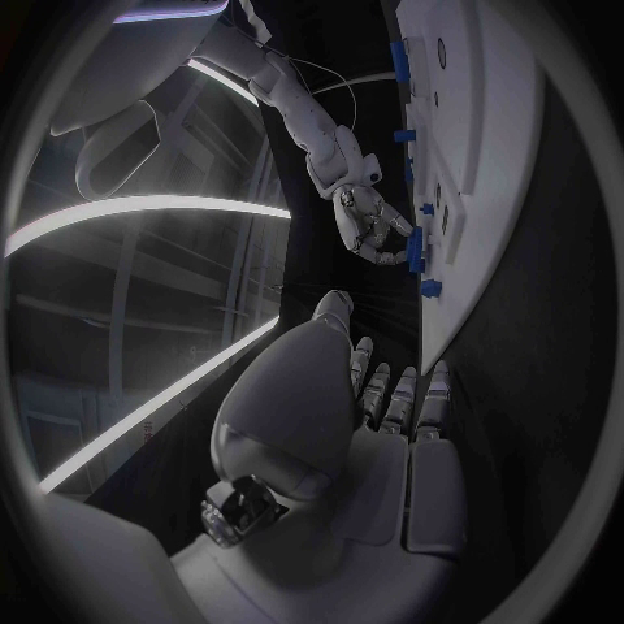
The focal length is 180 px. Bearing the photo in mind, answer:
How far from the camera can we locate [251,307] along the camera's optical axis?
8.830 ft

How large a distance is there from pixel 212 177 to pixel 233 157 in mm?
581

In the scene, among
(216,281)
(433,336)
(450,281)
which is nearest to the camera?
(450,281)

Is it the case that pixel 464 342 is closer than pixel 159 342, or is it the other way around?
pixel 464 342

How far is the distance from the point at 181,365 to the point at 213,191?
6.790ft

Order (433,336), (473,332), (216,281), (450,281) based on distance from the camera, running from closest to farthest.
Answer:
(473,332) → (450,281) → (433,336) → (216,281)

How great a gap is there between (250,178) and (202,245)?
1.597m

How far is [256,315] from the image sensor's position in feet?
9.127

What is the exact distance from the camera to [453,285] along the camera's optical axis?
103 mm

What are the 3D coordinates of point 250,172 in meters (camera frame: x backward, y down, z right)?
(-2.883, -2.157, -1.239)

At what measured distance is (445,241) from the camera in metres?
0.103

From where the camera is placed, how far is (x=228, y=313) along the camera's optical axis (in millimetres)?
2308

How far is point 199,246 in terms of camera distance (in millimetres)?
2014

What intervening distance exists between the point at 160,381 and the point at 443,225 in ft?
8.219

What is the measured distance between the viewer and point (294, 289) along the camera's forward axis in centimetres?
140.0

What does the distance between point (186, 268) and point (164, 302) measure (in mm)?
458

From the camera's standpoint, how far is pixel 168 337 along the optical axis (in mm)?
1661

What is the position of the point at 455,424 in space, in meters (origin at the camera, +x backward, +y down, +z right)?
(-0.082, 0.055, 0.087)

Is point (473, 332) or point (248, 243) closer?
point (473, 332)

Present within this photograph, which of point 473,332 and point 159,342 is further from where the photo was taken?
point 159,342

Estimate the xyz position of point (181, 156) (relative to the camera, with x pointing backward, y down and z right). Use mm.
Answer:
(-1627, -1677, -1789)

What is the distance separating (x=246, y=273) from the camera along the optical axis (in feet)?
8.333

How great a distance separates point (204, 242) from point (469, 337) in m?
2.669
